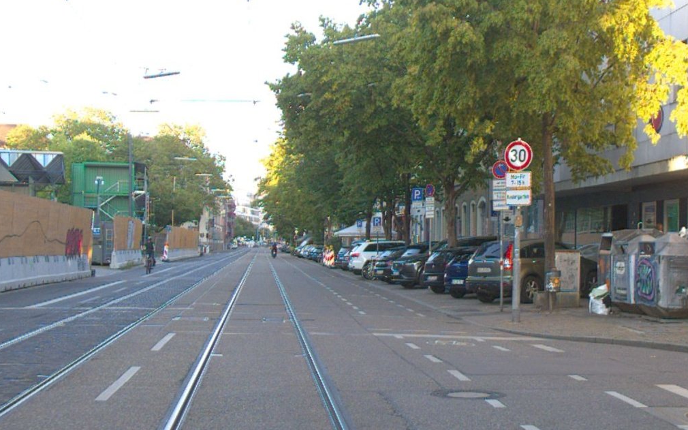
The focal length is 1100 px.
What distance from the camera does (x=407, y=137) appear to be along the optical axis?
37.7m

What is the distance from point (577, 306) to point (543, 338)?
7.31 m

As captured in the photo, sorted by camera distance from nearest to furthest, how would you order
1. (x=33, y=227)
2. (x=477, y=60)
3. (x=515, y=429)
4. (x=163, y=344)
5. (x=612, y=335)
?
1. (x=515, y=429)
2. (x=163, y=344)
3. (x=612, y=335)
4. (x=477, y=60)
5. (x=33, y=227)

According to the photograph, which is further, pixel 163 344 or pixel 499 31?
pixel 499 31

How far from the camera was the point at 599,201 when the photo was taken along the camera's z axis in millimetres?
36910

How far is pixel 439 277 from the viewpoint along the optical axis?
3520 centimetres

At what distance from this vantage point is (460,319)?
2425 centimetres

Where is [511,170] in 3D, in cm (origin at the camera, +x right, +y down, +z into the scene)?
(400, -100, 2616)

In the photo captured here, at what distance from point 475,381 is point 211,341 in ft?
19.7

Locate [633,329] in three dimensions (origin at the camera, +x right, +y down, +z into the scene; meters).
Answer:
(5.12, 1.93, 19.36)

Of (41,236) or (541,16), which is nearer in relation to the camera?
(541,16)

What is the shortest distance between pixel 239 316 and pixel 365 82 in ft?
44.8

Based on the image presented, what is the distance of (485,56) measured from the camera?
76.2ft

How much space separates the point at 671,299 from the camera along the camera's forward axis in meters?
21.0

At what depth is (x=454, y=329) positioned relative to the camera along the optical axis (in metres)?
20.9

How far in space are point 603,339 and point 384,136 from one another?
80.7 feet

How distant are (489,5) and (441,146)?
55.8 ft

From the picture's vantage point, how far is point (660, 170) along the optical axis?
87.9 feet

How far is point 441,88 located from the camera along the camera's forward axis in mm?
24805

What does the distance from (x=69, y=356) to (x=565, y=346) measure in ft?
25.4

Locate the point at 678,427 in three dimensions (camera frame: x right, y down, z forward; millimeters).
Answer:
(2856, 1727, 9309)

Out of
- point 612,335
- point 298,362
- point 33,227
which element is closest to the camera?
point 298,362

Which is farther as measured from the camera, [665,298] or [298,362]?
[665,298]
